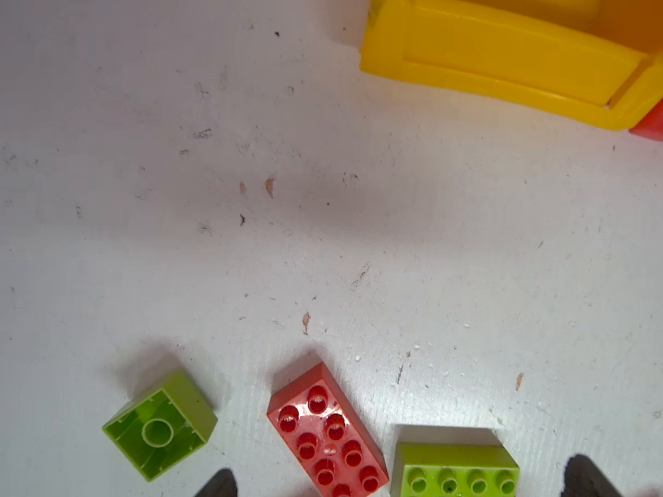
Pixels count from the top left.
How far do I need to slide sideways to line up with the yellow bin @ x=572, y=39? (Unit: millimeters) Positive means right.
+76
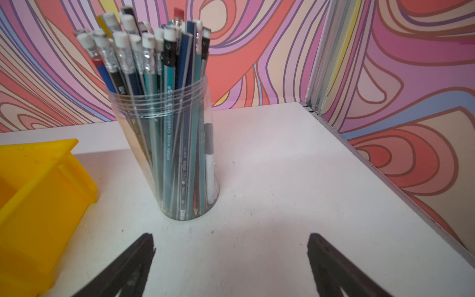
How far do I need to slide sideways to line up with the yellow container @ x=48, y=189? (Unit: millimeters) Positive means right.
-179
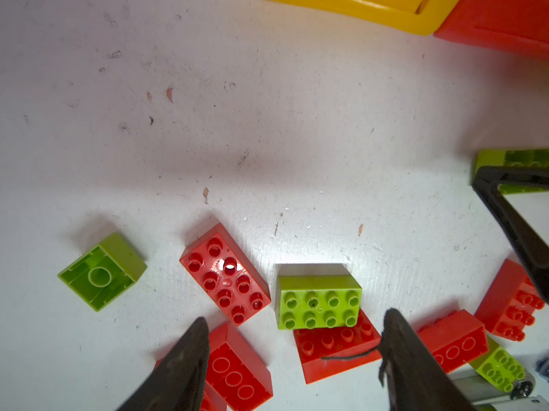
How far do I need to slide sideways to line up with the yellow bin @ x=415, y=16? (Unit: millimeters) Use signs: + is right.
+77
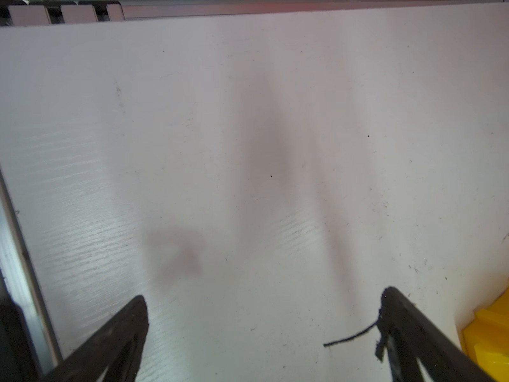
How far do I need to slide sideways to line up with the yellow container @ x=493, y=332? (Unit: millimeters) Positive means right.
+281
